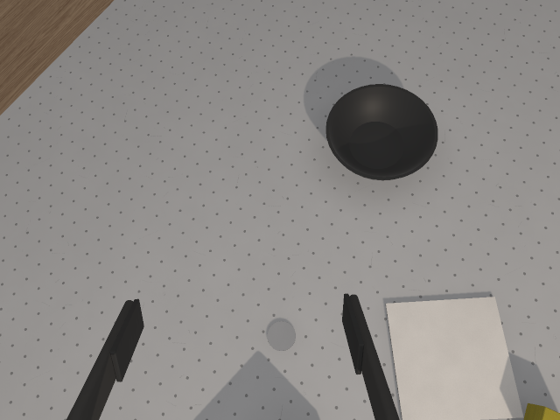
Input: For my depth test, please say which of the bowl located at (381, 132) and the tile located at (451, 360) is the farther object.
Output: The bowl.
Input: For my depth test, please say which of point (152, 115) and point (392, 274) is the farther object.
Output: Point (152, 115).
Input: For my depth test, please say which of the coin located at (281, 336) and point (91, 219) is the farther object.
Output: Point (91, 219).
